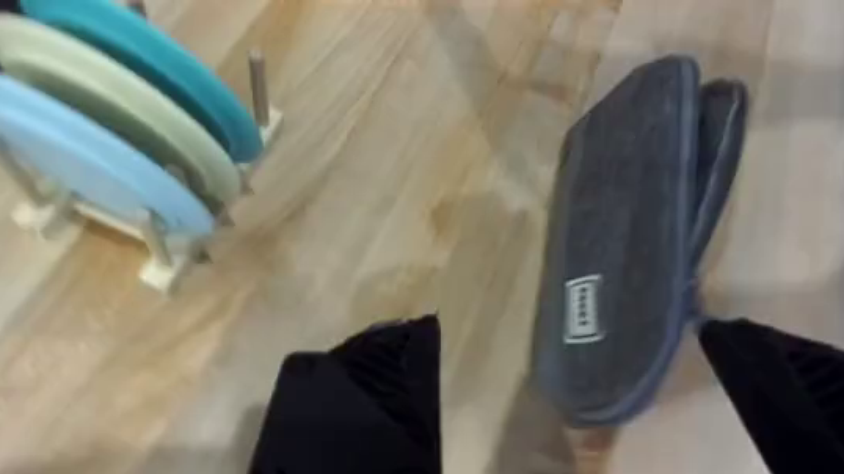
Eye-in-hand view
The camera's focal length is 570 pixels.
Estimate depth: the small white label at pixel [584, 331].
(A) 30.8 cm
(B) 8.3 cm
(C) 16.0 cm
A
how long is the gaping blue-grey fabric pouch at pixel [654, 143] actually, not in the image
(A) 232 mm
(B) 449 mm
A
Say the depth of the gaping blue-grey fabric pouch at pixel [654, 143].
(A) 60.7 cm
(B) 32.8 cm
B
